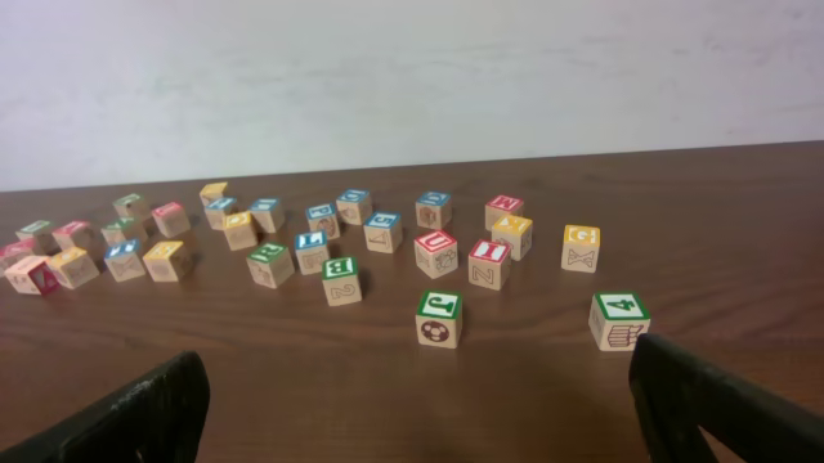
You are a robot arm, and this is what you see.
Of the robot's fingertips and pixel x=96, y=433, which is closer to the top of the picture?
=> The robot's fingertips
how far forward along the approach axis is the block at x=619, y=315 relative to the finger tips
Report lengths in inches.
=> About 6.5 in
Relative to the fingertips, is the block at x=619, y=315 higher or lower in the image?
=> Higher
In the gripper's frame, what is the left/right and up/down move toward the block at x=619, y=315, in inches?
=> 5.7 in to the right; 4.0 in down
